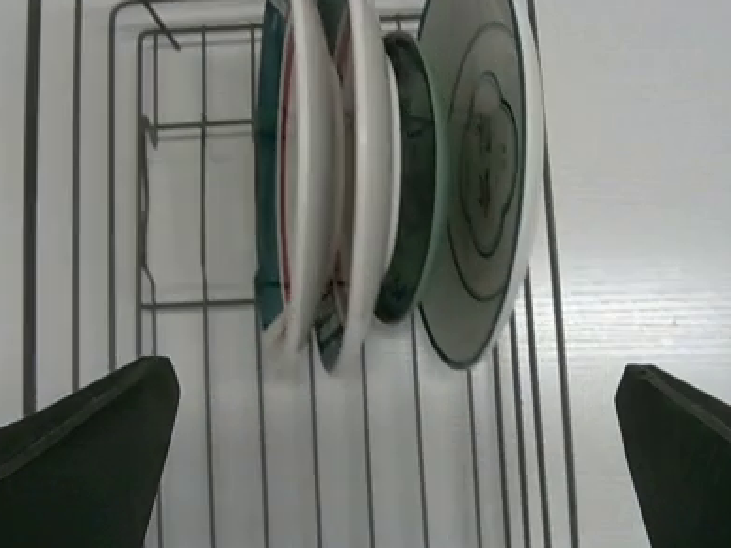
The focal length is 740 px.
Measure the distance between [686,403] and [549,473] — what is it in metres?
0.340

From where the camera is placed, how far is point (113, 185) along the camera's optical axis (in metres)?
0.476

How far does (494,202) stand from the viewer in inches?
12.22

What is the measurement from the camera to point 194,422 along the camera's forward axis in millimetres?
449

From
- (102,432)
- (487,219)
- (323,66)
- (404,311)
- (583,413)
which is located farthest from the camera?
(583,413)

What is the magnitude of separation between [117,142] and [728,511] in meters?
0.450

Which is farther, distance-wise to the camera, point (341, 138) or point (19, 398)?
point (19, 398)

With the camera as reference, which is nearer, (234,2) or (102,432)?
(102,432)

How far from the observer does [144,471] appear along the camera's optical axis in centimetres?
13.4

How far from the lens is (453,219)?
369 millimetres

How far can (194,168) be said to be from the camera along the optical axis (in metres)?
0.472

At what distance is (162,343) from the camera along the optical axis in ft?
1.502

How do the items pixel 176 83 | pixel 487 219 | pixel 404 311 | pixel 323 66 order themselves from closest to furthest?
pixel 323 66, pixel 487 219, pixel 404 311, pixel 176 83

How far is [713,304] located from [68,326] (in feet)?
1.296

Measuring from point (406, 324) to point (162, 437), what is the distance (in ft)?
1.007

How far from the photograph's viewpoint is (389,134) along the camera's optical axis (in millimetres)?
291

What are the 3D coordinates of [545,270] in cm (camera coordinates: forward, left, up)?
(44.8, -11.0, 0.2)

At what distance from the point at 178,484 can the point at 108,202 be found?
180 mm

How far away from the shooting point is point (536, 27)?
46.4 cm

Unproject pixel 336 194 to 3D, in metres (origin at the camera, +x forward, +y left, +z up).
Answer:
(0.296, 0.011, 0.031)

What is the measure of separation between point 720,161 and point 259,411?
322 millimetres

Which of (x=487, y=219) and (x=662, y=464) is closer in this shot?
(x=662, y=464)

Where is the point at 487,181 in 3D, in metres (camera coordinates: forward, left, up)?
(0.319, -0.053, 0.040)
